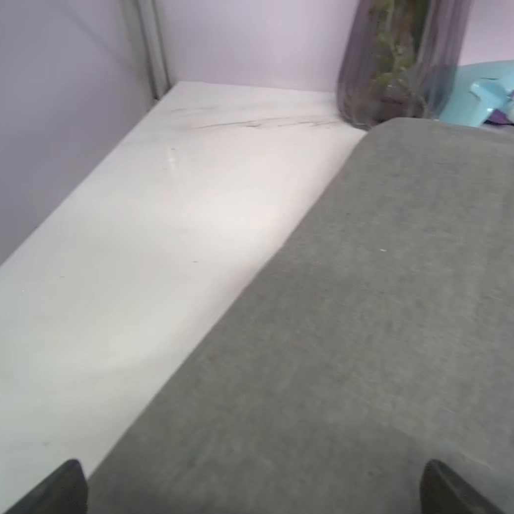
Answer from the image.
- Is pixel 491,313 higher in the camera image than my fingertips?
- yes
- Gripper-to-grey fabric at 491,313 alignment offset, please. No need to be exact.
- right 0.09 m, up 0.02 m
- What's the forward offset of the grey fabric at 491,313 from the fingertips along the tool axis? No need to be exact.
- ~0.06 m
